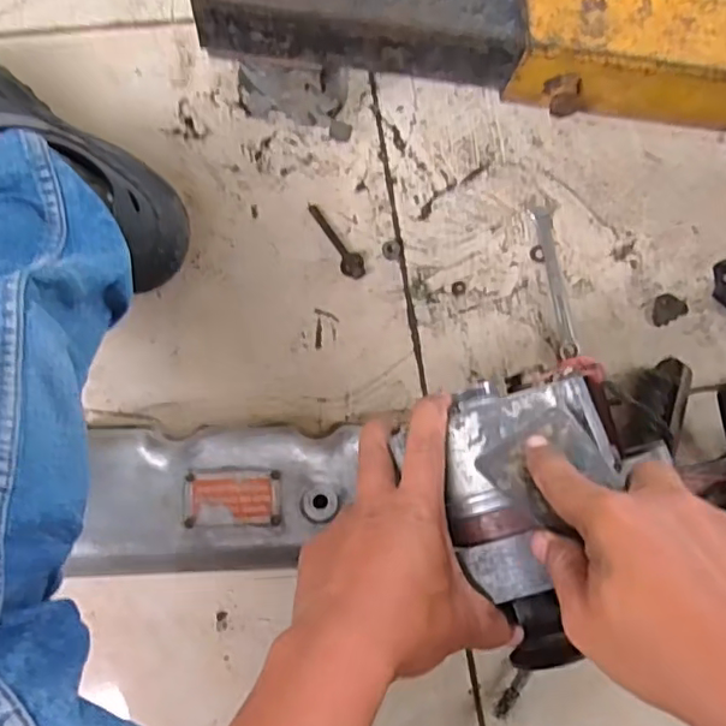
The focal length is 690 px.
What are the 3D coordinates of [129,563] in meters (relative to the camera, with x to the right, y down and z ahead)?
(-0.163, 0.140, 0.485)

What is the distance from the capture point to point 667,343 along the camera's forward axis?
25.06 inches

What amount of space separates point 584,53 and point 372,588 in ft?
1.28

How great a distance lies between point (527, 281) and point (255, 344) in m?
0.25

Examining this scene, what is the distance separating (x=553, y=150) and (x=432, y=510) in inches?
16.82

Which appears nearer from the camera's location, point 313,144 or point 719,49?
point 719,49

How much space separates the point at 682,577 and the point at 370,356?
37.6 centimetres

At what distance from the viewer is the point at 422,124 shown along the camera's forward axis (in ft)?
2.11

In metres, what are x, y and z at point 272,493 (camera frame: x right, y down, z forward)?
(-0.066, 0.094, 0.503)

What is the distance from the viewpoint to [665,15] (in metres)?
0.49

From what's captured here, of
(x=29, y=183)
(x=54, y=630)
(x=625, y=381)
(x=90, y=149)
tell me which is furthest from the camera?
(x=625, y=381)

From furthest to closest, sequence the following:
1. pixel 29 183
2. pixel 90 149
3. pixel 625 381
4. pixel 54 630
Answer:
pixel 625 381, pixel 90 149, pixel 29 183, pixel 54 630

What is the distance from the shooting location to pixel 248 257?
0.61m

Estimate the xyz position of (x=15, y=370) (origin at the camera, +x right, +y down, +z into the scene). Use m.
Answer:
(-0.193, 0.004, 0.385)

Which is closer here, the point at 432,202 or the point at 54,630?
the point at 54,630

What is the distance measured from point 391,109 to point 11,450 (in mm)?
452

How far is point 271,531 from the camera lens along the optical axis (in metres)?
0.50

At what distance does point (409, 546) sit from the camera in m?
0.34

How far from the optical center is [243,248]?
2.000 ft

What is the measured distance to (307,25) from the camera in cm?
48.6

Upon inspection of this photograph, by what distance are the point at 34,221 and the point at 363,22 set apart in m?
0.26

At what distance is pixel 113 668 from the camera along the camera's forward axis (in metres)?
0.55
